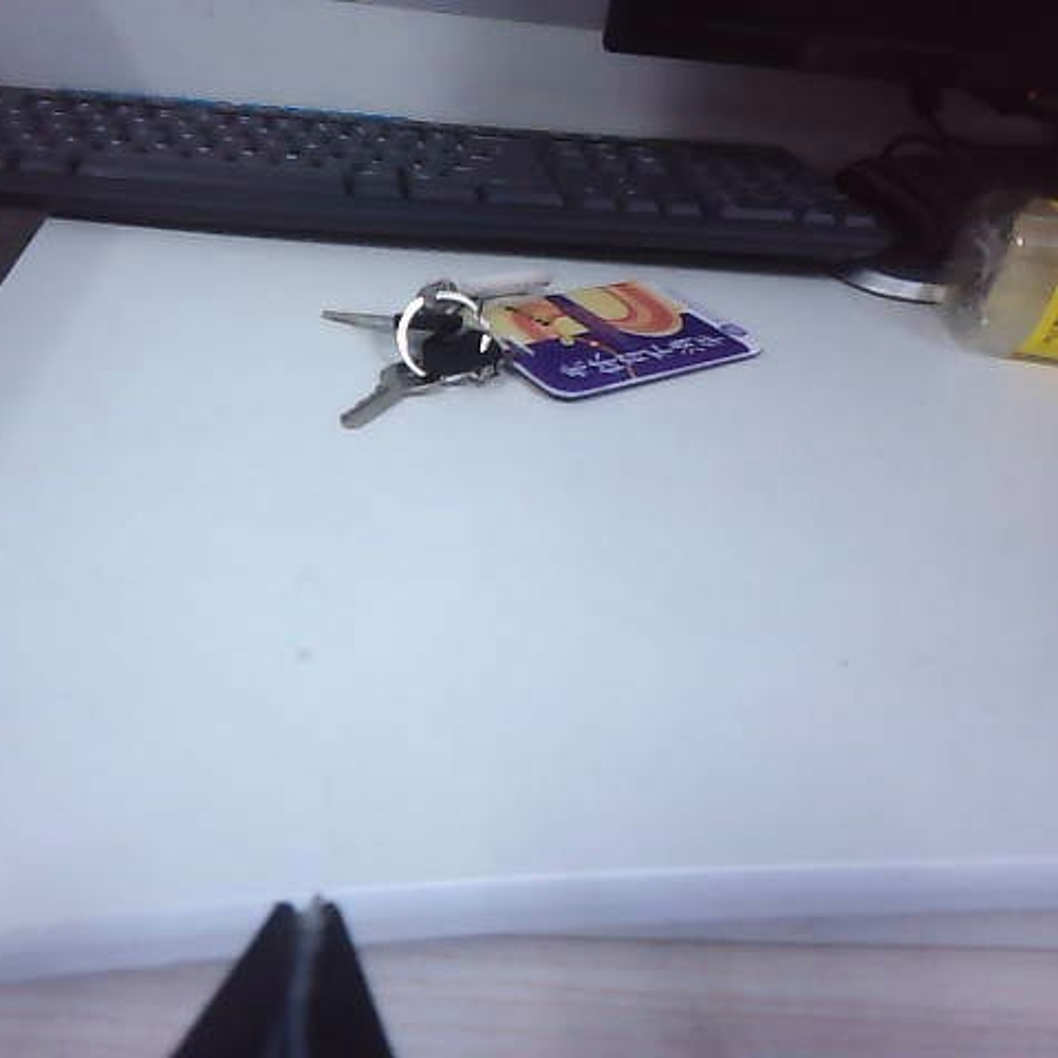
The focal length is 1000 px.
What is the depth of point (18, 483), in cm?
27.8
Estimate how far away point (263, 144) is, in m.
0.469
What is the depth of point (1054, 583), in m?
0.296
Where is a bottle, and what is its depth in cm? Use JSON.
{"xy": [1019, 276], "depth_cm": 40.4}
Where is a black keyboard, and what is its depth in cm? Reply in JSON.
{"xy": [137, 159], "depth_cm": 43.9}
